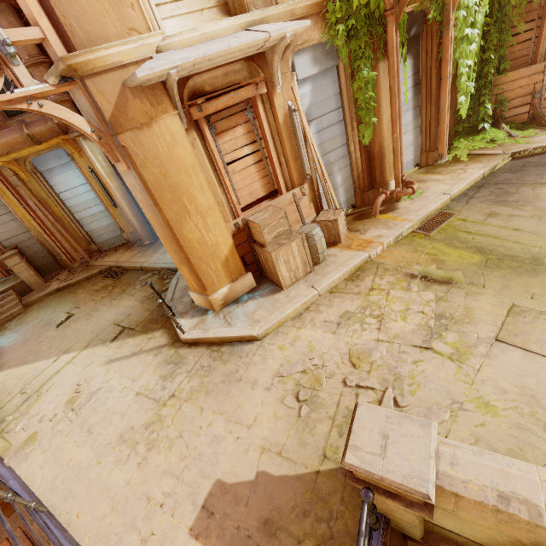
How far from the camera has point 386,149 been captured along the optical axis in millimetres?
7121

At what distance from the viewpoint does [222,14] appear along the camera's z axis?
4.65 metres

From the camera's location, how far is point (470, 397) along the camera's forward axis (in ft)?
10.9

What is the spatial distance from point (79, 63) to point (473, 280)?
6.68 m

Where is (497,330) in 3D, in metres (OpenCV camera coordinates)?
(3.20, 0.82, 3.88)

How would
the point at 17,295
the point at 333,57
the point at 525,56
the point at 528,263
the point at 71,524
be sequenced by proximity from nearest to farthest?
the point at 71,524 < the point at 528,263 < the point at 333,57 < the point at 525,56 < the point at 17,295

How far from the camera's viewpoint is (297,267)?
5.77 m

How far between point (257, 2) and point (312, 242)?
4282 millimetres

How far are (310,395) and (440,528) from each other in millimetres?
1836

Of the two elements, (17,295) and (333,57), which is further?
(17,295)

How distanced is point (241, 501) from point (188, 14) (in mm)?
7037

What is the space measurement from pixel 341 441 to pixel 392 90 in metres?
6.87

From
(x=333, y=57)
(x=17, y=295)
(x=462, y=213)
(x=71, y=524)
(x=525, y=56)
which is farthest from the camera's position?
(x=17, y=295)

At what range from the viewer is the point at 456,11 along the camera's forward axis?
678cm

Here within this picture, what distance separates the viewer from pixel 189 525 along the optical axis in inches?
123

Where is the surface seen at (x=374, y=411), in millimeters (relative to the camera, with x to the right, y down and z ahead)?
(885, 1204, 2371)

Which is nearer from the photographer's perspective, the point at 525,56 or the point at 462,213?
the point at 462,213

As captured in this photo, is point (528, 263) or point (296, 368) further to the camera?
point (528, 263)

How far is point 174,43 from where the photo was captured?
4.16 metres

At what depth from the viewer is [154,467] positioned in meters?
3.77

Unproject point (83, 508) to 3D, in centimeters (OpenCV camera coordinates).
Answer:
(-253, 313, 363)

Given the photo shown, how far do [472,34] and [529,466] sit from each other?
32.7 ft

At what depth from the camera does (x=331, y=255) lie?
6.33m
